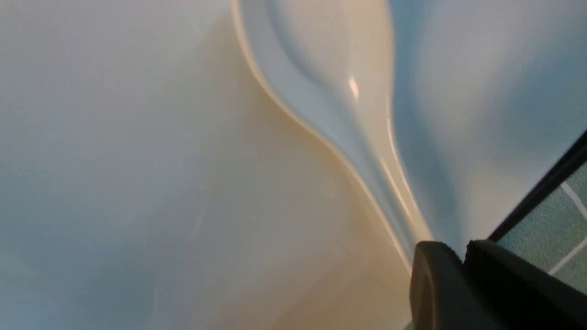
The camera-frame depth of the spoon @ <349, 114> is 13.5 cm.
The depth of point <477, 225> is 15.7 cm.
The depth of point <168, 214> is 13.5 cm.
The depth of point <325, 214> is 14.5 cm.
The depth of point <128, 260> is 13.8 cm.
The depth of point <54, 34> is 11.3 cm.
